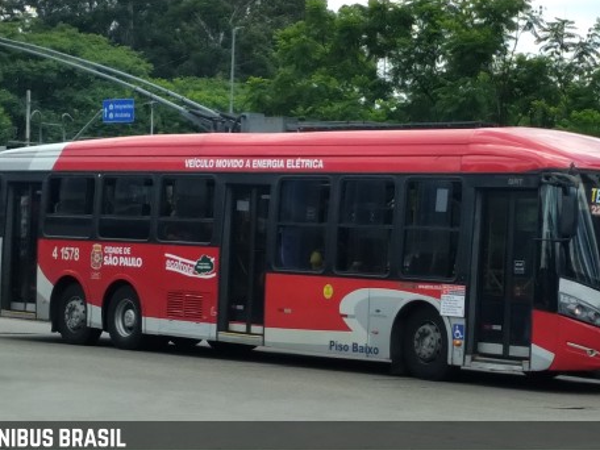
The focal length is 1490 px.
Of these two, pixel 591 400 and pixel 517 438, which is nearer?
pixel 517 438

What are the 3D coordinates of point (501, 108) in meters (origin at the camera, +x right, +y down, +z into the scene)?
(3.98, -2.30, 29.28)

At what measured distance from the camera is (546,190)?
17651mm

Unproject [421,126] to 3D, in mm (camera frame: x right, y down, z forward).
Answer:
(1747, -1407, 21348)

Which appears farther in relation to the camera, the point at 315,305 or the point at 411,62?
the point at 411,62

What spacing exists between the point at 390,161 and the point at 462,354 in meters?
2.83

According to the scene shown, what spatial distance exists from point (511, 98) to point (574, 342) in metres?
12.9

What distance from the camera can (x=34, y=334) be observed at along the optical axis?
27.2m

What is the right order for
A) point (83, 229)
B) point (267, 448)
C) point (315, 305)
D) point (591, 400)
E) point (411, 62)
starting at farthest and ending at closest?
point (411, 62)
point (83, 229)
point (315, 305)
point (591, 400)
point (267, 448)

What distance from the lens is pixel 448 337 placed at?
18434mm

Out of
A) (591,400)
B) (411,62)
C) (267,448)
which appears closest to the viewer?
(267,448)

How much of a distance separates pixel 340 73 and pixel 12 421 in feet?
66.8

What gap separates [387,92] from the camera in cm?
3162

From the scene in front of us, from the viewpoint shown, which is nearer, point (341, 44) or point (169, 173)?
point (169, 173)

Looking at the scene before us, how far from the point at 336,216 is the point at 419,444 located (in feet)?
25.3

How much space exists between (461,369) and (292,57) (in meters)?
15.6

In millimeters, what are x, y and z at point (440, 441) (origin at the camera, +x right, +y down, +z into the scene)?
(1208, 1867, 12817)

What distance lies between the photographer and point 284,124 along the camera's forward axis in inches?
937

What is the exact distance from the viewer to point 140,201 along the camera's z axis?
23.2 meters

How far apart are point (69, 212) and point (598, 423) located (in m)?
12.2

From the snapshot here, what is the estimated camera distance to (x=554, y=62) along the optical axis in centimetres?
2941

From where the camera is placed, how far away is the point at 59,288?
80.9ft

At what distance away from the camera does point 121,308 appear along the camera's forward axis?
77.4 feet
